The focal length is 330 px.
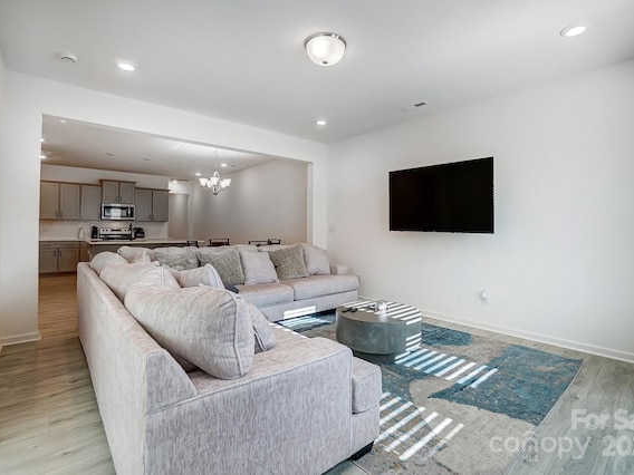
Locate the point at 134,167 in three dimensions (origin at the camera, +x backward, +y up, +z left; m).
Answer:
(-8.47, 1.76, 4.58)

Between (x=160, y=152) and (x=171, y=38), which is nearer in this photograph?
(x=171, y=38)

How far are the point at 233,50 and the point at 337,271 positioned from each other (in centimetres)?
324

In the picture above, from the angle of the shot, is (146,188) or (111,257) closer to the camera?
(111,257)

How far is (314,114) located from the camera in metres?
4.47

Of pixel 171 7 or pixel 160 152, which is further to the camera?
pixel 160 152

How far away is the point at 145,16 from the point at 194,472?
289 centimetres

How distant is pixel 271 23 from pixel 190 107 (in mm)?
2209

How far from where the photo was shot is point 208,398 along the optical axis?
3.86 ft

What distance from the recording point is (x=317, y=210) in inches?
237

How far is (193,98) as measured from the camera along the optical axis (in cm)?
401

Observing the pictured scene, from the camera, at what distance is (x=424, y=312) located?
450cm

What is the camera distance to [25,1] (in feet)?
7.76

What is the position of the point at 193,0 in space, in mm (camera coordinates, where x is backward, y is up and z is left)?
(-2267, 1612, 833)

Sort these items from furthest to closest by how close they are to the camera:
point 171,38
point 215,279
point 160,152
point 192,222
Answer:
point 192,222 > point 160,152 > point 171,38 > point 215,279

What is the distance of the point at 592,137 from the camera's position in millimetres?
3095

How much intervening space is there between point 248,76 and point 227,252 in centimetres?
215

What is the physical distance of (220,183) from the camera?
678 cm

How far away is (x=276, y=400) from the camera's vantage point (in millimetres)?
1328

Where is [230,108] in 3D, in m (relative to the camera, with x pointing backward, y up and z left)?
(-4.33, 1.68, 1.12)

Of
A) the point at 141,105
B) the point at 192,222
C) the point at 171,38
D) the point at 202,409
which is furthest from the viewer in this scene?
the point at 192,222

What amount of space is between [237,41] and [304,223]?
427 centimetres

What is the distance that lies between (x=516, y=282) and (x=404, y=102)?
2500 mm
